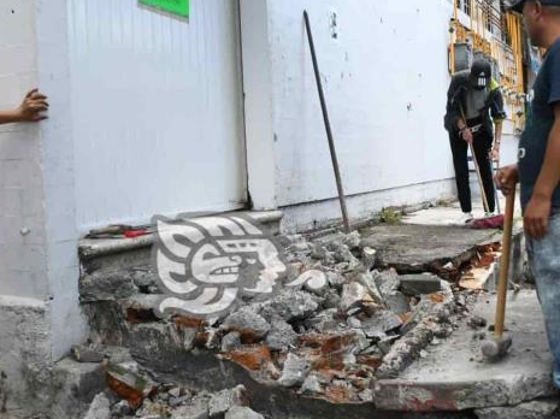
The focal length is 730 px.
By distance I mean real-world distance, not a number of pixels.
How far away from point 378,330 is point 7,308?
1.97 meters

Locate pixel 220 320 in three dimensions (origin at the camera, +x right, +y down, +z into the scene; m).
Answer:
(-0.31, 0.60, 3.96)

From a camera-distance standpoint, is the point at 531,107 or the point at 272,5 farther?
the point at 272,5

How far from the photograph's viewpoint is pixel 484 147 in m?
7.25

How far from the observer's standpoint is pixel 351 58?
23.9 ft

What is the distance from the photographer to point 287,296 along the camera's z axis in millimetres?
4119

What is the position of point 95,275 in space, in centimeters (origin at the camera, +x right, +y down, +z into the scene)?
(-101, 36, 411)

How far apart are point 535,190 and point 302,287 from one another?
1896 mm

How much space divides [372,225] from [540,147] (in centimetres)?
454

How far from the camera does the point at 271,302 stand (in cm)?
401

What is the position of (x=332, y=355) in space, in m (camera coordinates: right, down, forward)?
(0.27, 0.74, 3.69)

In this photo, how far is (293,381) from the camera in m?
3.44

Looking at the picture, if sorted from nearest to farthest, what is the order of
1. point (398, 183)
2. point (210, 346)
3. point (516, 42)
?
point (210, 346), point (398, 183), point (516, 42)

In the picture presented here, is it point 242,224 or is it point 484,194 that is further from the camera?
point 484,194

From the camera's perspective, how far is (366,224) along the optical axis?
7.29 m

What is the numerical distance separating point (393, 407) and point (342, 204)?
335 centimetres

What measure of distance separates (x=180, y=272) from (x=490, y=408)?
2169mm

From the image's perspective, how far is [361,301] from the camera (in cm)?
424

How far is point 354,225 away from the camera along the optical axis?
7.04 metres

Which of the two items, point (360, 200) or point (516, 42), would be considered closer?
point (360, 200)

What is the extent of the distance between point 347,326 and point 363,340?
23cm

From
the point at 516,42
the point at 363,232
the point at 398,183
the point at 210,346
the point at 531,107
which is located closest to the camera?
the point at 531,107

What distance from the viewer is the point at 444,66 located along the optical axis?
1070 centimetres
